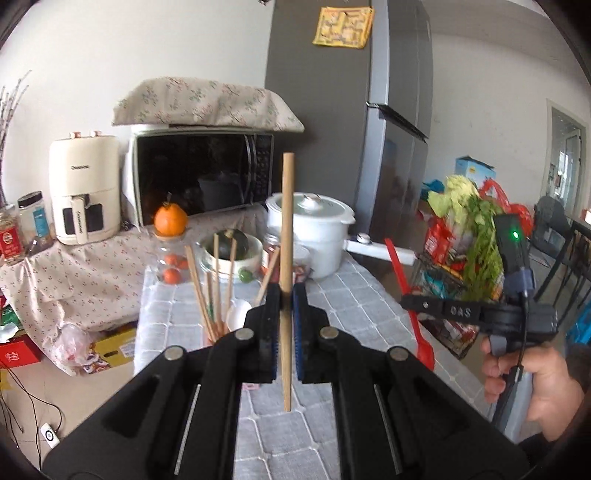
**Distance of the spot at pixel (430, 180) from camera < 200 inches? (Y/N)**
Y.

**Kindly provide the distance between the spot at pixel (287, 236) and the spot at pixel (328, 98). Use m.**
roughly 0.779 meters

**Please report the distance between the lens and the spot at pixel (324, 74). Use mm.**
I'd say 695 millimeters.

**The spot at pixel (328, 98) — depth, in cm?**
I'd estimate 71.8 centimeters.

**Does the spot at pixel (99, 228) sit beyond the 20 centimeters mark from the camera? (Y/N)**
Y.

